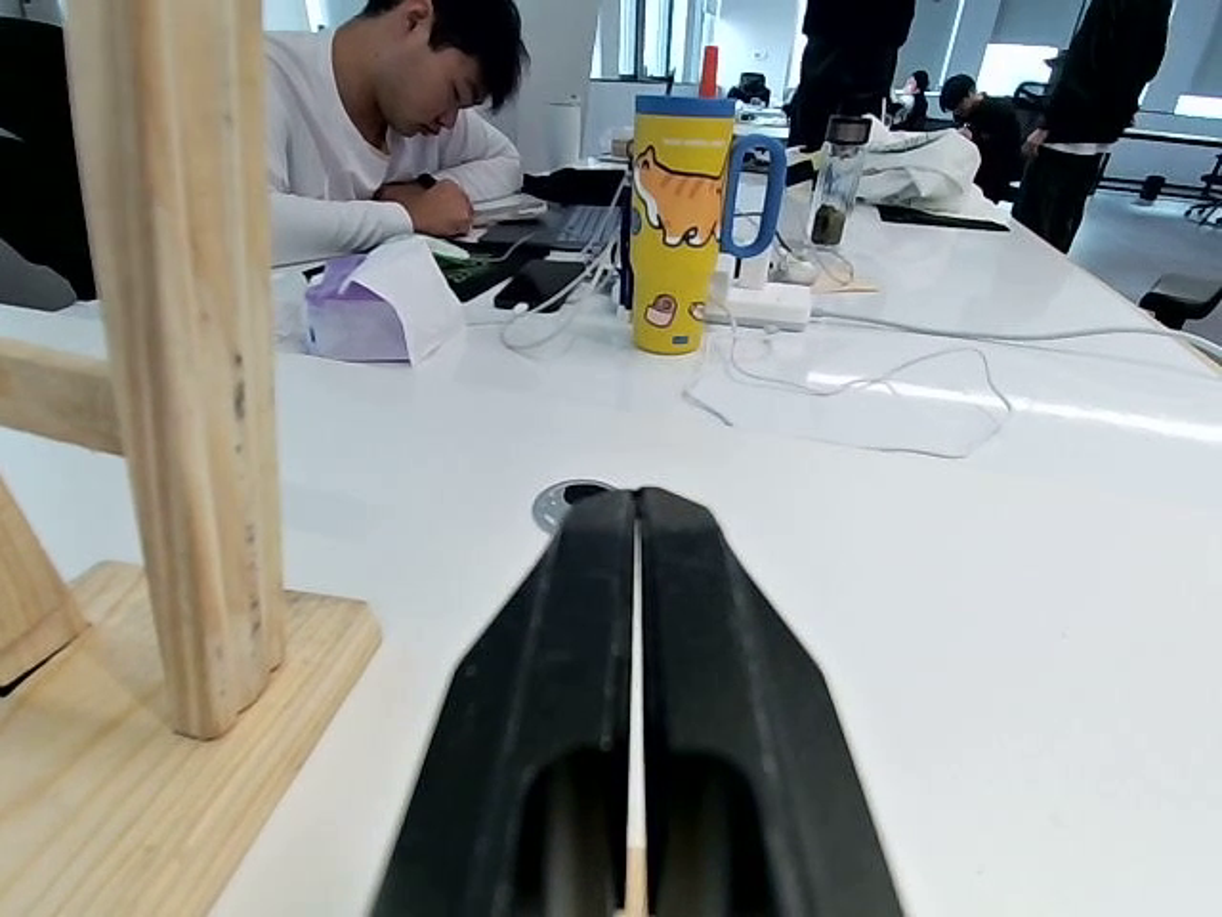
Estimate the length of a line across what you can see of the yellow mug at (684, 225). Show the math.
Actual size ≈ 13.4 cm
Endpoints: (633, 224), (776, 228)
Size in pixels = √((776 - 633)² + (228 - 224)²) = 143 px
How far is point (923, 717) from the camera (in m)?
0.238
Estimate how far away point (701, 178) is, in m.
0.482
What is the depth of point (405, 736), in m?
0.222
